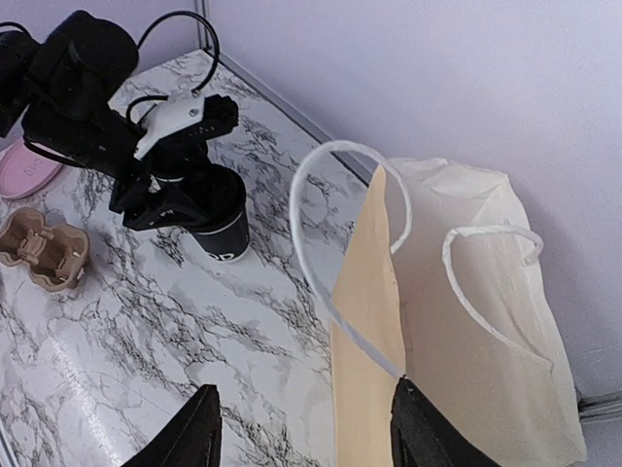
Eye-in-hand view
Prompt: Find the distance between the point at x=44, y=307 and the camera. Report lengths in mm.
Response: 395 millimetres.

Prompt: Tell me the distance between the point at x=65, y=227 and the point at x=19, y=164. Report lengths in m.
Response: 0.303 metres.

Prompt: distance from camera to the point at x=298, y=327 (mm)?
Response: 422 millimetres.

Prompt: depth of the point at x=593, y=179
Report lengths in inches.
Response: 10.6 inches.

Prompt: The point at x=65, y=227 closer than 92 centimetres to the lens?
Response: Yep.

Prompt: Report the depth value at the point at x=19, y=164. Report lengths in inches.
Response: 20.9 inches.

